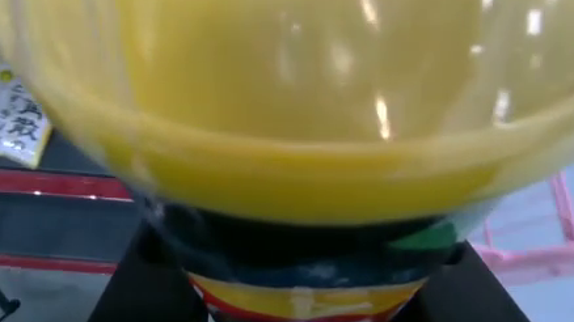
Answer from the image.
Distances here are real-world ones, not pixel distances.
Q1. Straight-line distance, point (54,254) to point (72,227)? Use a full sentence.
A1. Taking depth into account, point (54,254) and point (72,227) are 7.2cm apart.

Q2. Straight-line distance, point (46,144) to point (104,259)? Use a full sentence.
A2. Taking depth into account, point (46,144) and point (104,259) are 41.6cm apart.

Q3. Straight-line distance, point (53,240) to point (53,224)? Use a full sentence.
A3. Taking depth into account, point (53,240) and point (53,224) are 3.7cm apart.

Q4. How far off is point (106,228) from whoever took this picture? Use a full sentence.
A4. Point (106,228) is at a depth of 100.3cm.

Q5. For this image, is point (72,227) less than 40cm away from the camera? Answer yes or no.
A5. no

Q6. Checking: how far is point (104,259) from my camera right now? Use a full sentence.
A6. Relative to the camera, point (104,259) sits at a depth of 98.1cm.

